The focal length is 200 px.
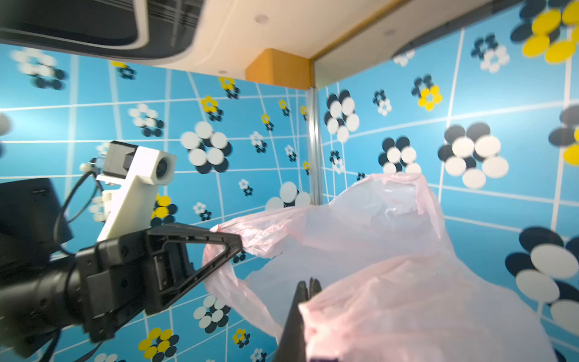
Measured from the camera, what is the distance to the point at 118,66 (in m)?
0.49

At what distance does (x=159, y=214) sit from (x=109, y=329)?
475 mm

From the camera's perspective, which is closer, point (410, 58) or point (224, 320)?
point (410, 58)

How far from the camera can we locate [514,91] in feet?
1.27

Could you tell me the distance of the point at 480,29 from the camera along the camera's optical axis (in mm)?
419

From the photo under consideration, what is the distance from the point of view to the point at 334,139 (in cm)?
77.6

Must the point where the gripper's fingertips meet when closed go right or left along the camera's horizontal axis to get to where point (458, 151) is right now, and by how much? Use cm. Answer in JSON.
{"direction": "right", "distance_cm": 35.4}

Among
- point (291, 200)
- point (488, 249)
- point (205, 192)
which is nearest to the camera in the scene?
point (488, 249)

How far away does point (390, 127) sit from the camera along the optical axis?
59.7 cm

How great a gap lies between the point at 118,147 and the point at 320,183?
70.9cm

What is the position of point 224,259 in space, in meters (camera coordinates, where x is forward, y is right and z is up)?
(0.194, -0.078, -0.075)

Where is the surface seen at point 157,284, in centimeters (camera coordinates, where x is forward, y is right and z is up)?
(17.4, -12.8, -8.7)

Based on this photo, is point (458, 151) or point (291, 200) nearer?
point (458, 151)

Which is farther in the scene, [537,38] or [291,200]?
[291,200]

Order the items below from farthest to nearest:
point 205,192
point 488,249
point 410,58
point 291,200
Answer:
point 291,200
point 205,192
point 410,58
point 488,249

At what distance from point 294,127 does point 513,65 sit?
59.8cm

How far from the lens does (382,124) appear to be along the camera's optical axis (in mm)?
619

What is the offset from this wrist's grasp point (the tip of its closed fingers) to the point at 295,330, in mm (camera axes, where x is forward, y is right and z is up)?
(-31, -2, 5)

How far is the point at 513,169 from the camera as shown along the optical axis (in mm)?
399

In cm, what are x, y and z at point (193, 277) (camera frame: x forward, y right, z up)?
(18.7, -10.5, -8.8)

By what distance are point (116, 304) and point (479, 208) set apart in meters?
0.60

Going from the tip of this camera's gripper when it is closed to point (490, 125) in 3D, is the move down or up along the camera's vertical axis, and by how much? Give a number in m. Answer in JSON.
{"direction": "up", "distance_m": 0.149}

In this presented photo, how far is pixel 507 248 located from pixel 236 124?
29.52 inches

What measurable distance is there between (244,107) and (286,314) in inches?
24.58

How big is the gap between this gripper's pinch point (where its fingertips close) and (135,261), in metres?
0.17

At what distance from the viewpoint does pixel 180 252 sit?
19.5 cm

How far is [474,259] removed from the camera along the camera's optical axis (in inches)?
18.29
